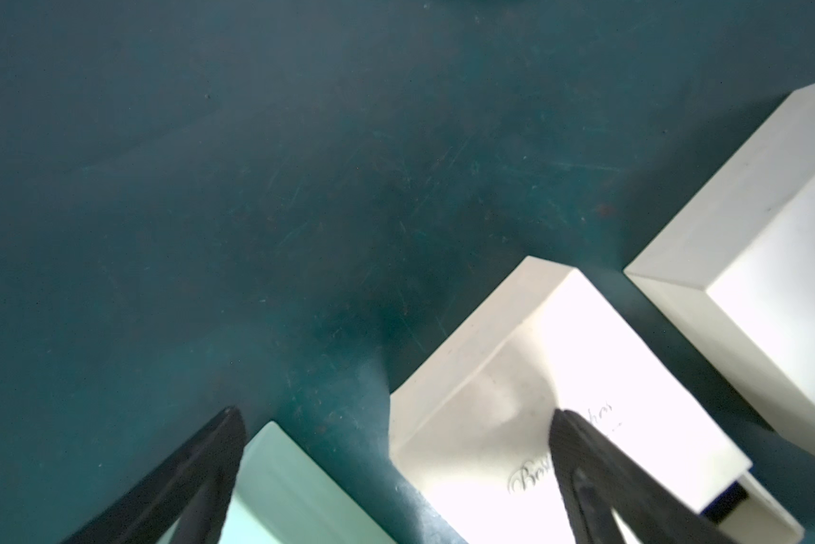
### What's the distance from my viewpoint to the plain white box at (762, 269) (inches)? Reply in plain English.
Roughly 3.6 in from the viewpoint.

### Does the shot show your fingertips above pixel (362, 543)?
Yes.

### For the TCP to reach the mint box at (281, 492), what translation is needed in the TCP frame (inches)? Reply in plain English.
1.6 in to the left, 1.1 in down and 0.0 in back to get there.

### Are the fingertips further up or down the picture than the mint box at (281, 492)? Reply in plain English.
In the picture, the fingertips appear further up.

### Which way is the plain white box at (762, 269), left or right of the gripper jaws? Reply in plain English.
right

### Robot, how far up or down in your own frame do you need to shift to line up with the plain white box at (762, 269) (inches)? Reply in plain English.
Just 1.7 in up.

